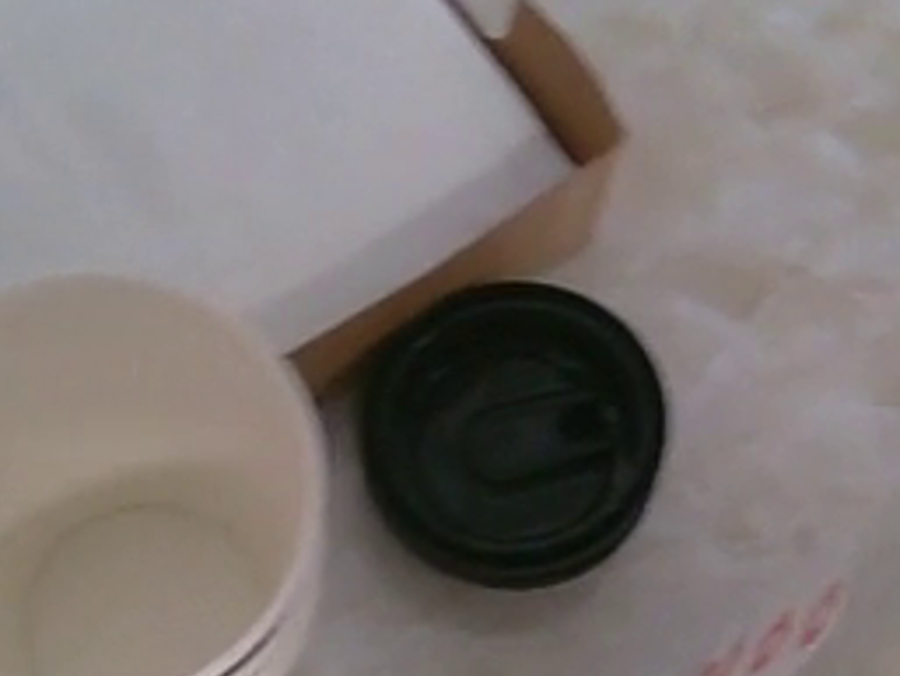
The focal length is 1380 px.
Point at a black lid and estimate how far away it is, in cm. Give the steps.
Position in the image: (513, 404)
Edges: (362, 436), (663, 436)
Size in the image = 663 - 362 = 301 px
Actual size ≈ 8.7 cm
Distance from the camera = focal length * actual size / size in the image = 1380 * 8.7 / 301 = 39.9 cm
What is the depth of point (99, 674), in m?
0.347
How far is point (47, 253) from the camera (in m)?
0.403
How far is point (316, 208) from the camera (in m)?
0.418
